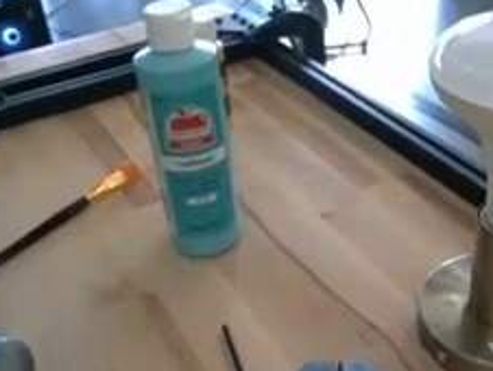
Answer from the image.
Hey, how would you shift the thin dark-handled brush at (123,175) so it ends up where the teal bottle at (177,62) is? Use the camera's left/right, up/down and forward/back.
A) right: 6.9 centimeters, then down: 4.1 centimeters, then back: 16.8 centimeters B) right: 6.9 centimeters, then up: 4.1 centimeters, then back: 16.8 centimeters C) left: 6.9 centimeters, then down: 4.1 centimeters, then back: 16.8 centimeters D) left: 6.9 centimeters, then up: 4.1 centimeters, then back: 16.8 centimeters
B
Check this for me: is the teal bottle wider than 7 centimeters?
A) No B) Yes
A
